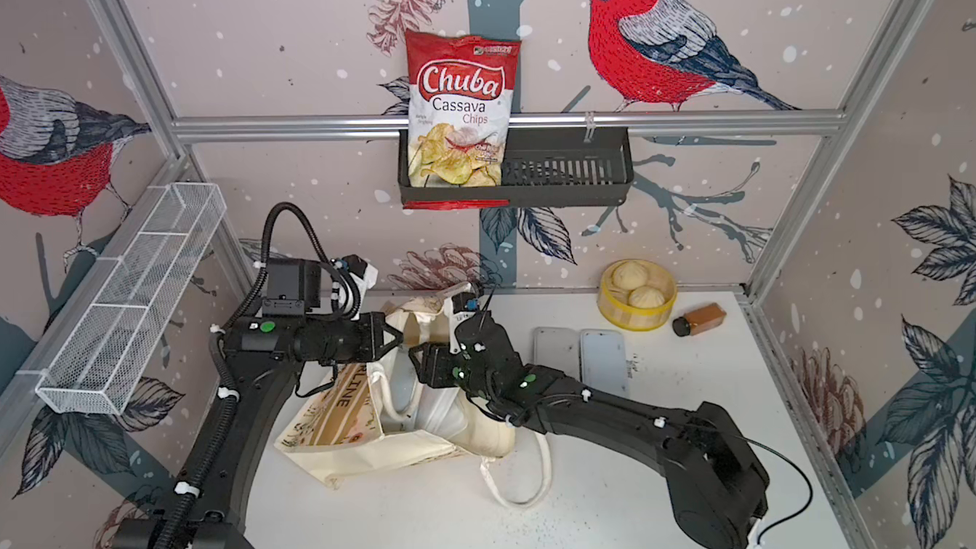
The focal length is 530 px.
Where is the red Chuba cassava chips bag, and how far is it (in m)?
(464, 88), 0.845 m
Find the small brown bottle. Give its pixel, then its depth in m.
(711, 317), 1.147 m
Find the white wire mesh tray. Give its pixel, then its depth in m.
(97, 369), 0.708 m
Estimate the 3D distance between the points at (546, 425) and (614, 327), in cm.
56.6
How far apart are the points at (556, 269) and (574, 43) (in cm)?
48.2
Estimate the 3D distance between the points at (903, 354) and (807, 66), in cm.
50.3
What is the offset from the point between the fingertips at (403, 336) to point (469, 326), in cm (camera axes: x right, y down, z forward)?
10.0, -1.4, -7.5
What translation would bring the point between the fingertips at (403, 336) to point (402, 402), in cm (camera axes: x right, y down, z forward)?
-1.4, 11.1, 8.6
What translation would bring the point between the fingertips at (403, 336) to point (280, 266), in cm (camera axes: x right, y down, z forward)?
-12.0, -8.2, -17.9
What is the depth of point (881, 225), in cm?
87.4
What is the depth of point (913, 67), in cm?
83.0
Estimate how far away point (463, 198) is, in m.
0.924
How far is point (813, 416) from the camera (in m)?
1.064
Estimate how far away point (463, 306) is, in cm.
79.4
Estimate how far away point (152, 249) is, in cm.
87.2
